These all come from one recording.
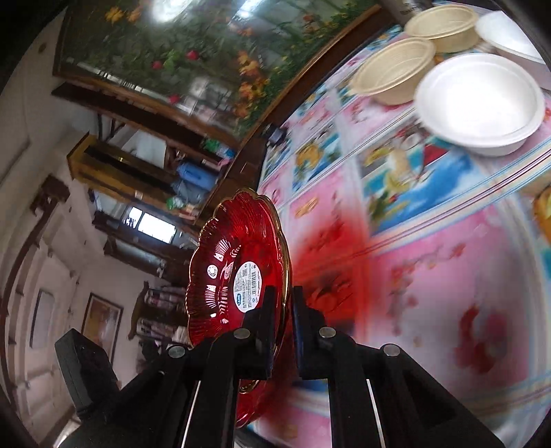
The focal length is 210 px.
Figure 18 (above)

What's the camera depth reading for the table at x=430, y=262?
Its depth is about 0.133m.
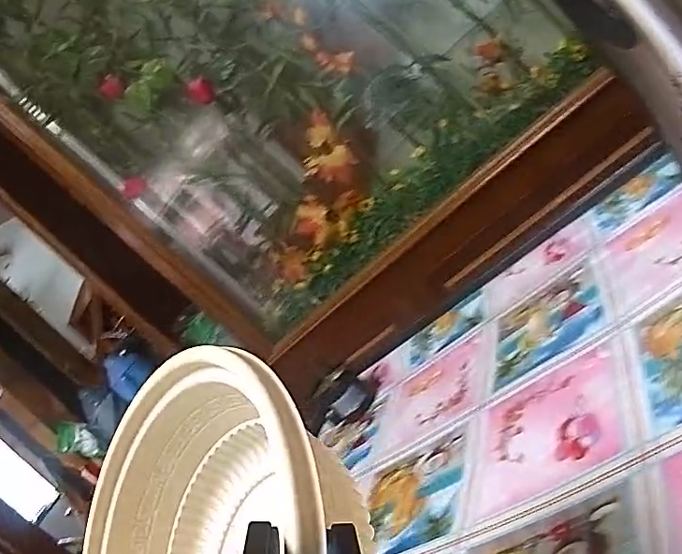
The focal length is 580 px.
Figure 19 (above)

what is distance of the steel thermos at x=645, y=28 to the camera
It's about 0.394m away.
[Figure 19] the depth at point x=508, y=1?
About 1.192m from the camera.
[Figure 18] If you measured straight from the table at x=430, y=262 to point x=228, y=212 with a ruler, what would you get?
Roughly 0.182m in a straight line.
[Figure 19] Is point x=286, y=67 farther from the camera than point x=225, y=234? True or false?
False.
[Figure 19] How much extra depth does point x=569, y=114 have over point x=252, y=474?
Around 0.974m deeper.
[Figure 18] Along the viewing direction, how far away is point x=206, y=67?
Maybe 0.963m.
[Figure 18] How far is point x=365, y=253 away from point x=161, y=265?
Looks like 4.498m.
